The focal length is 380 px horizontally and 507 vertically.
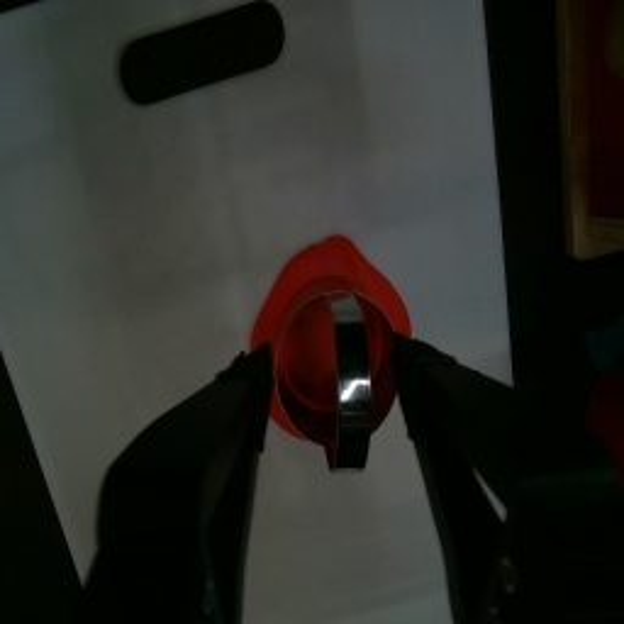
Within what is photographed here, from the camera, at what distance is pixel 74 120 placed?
0.697ft

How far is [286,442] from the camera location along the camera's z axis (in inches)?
9.65

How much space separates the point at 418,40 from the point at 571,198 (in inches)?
4.39

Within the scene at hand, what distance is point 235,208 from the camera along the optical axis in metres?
0.222

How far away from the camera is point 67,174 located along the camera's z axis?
0.712 feet

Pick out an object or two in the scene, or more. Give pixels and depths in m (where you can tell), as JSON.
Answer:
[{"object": "cutter", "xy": [347, 386]}, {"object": "white cutting board", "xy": [318, 196], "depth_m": 0.222}]

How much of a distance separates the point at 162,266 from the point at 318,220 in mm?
95

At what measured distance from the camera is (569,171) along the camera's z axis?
21.7 cm

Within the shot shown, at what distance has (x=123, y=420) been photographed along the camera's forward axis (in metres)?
0.240

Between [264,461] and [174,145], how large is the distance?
15.5 centimetres

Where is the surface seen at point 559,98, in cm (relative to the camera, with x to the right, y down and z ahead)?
(14.4, -9.2, 21.7)

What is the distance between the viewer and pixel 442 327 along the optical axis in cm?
23.7

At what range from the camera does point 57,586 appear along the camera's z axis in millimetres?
257

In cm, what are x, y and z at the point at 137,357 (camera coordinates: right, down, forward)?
(-10.6, 2.0, 23.4)

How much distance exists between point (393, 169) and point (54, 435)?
244 millimetres
